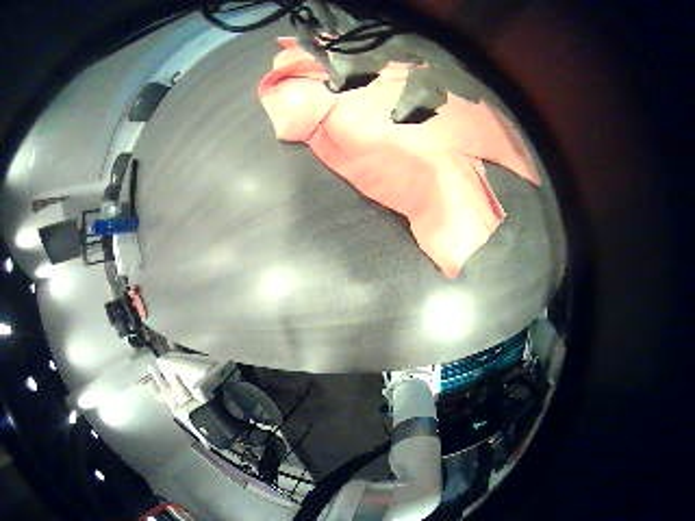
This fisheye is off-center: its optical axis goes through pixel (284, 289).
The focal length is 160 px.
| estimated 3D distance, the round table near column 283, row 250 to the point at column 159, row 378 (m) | 3.354 |
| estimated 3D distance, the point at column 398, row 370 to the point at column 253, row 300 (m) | 0.294 |
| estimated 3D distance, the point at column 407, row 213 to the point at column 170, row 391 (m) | 3.342 |
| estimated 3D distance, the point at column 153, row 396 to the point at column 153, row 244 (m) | 4.345 |
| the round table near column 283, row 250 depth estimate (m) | 0.261 |
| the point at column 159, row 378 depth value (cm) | 219.6 |
